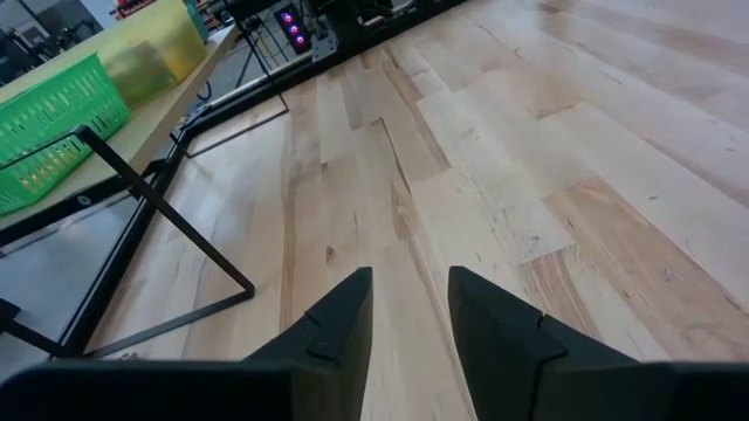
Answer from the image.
how far do I still have to push forward to be even with the green basket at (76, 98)
18.2 centimetres
Side offset from my fingertips to the green basket?
22.6 centimetres to the left
